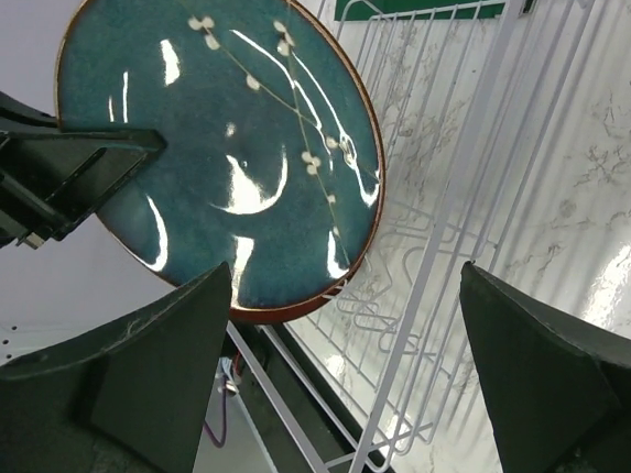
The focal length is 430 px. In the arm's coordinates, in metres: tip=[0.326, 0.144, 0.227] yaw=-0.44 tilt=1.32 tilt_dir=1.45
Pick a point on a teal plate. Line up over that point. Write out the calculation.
Teal plate: at (220, 127)
Where the gripper would land: (603, 308)
Gap right in the picture ≈ -0.117 m
Gap up in the picture ≈ 0.107 m
Picture right, in the arm's axes = (cos(yaw), sin(yaw)) = (cos(-0.44), sin(-0.44)) = (0.905, -0.426)
Picture up, in the arm's axes = (-sin(yaw), cos(yaw)) = (0.426, 0.905)
Move = gap right × picture right + gap up × picture up = -0.117 × (0.905, -0.426) + 0.107 × (0.426, 0.905) = (-0.060, 0.147) m
Target = tip + move = (0.326, 0.144) + (-0.060, 0.147) = (0.266, 0.291) m
Length of the move = √((-0.060)² + 0.147²) = 0.159 m
Lined up to begin with (within 0.02 m)? 0.159 ≥ 0.02, so no
